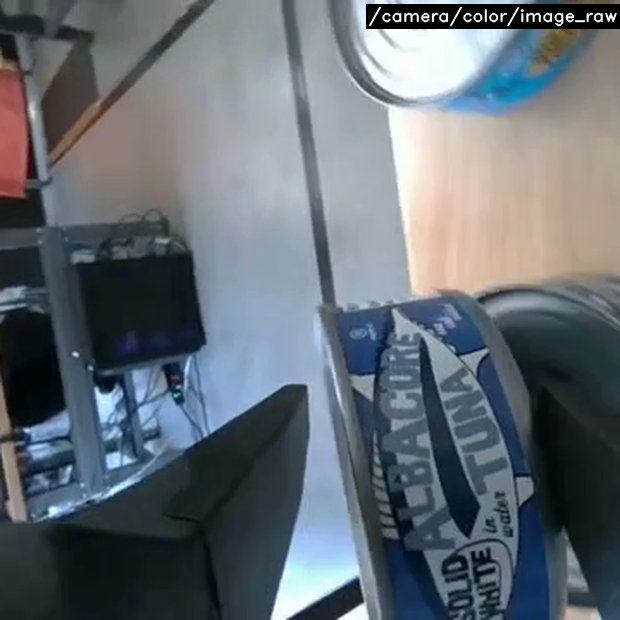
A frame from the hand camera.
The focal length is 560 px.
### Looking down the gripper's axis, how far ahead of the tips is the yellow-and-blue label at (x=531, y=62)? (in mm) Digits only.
64

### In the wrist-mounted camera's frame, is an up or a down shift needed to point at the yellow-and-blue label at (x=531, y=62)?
up

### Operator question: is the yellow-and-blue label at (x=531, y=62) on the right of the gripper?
Yes

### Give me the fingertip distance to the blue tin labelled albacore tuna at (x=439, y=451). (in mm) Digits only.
16

